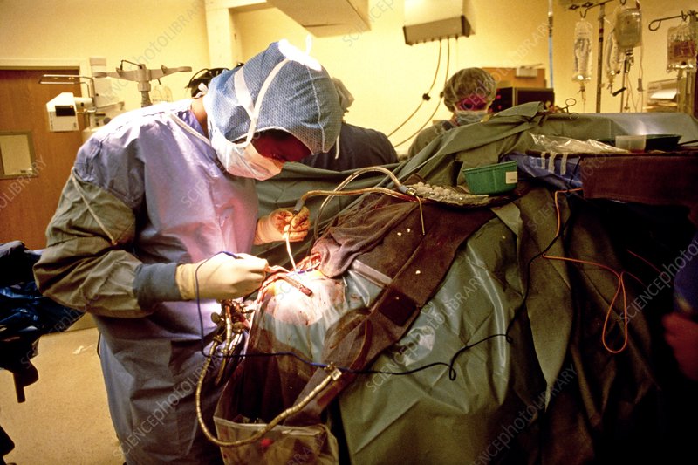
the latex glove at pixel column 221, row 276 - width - 88 mm
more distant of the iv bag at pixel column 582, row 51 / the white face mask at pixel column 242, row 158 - the iv bag
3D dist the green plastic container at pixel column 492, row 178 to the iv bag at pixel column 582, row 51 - 1416 mm
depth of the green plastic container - 1229 mm
